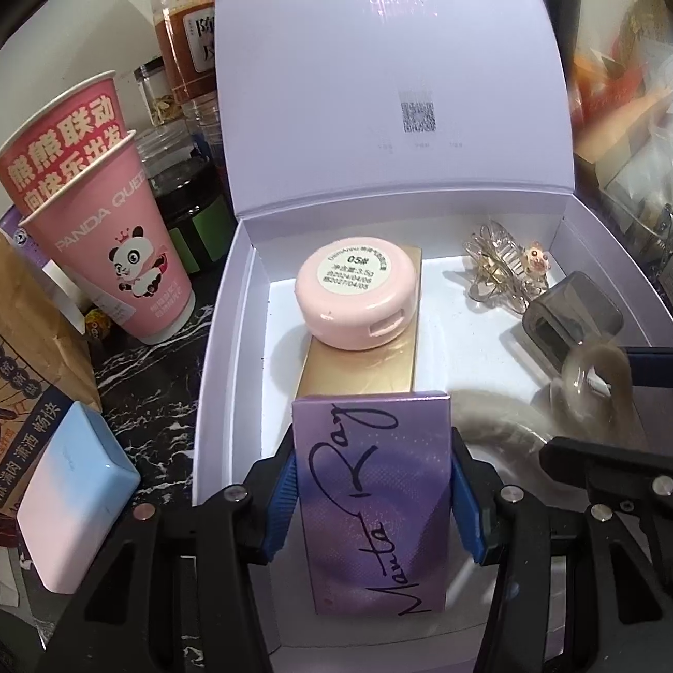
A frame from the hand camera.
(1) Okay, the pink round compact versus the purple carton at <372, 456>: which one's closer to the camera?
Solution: the purple carton
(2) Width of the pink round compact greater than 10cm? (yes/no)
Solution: no
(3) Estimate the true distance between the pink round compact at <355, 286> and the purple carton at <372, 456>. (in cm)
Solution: approximately 6.2cm
